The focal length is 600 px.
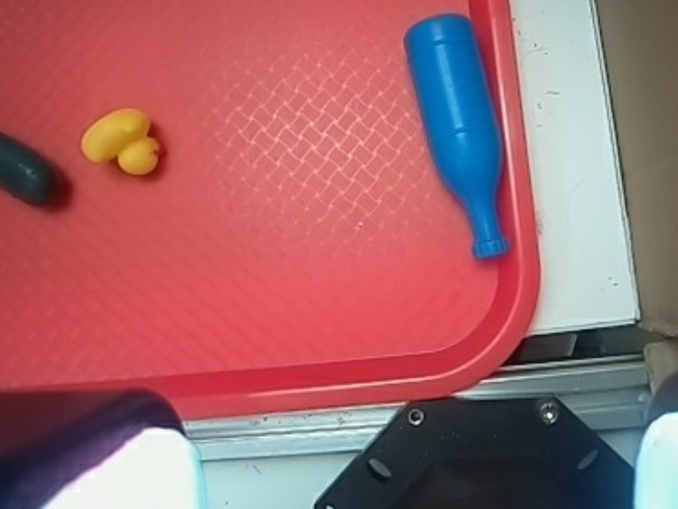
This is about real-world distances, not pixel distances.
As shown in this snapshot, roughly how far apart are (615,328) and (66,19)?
1.069 ft

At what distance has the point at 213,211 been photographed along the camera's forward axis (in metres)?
0.31

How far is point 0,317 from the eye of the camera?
322 millimetres

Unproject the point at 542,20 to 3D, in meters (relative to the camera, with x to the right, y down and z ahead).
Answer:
(0.103, -0.118, 0.288)

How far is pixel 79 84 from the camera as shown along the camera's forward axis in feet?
1.03

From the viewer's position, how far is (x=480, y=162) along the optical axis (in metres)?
0.27

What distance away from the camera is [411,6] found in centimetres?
29.5

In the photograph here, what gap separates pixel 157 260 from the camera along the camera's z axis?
12.21 inches

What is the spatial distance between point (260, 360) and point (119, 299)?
79 millimetres

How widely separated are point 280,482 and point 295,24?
0.23m

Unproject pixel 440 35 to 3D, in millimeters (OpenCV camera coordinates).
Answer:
(46, -100, 265)

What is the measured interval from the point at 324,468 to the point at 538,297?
0.444ft

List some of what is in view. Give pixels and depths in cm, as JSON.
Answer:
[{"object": "blue bottle", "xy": [457, 120], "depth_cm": 26.5}, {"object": "pale worktop", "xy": [575, 222], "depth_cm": 28.8}, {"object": "yellow duck", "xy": [122, 142], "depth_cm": 29.7}]

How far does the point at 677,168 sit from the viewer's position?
0.22 meters

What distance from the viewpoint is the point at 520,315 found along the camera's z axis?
0.28m
